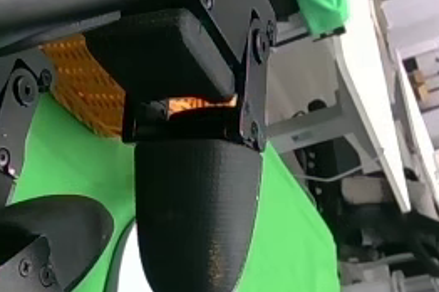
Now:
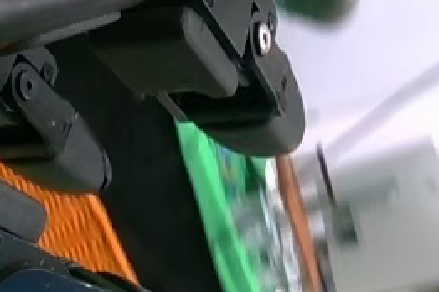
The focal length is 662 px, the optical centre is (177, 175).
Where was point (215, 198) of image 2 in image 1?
out of view
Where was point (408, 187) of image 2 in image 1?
out of view
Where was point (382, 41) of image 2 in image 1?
out of view
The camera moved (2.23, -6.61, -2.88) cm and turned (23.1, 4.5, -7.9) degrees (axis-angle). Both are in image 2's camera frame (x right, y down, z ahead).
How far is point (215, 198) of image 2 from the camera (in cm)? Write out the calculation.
Match in image 1: out of view, so can't triangulate
Estimated depth ≈ 104.2 cm
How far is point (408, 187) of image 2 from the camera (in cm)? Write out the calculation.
Match in image 1: out of view, so can't triangulate
Estimated depth ≈ 163.9 cm
